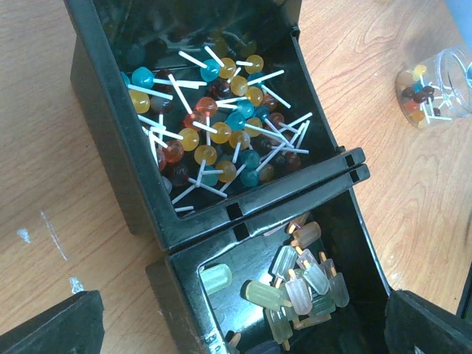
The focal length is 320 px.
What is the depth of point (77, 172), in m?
0.181
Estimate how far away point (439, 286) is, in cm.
36.7
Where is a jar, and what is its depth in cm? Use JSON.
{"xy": [434, 93], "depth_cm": 36.4}
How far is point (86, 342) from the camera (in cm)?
8.5
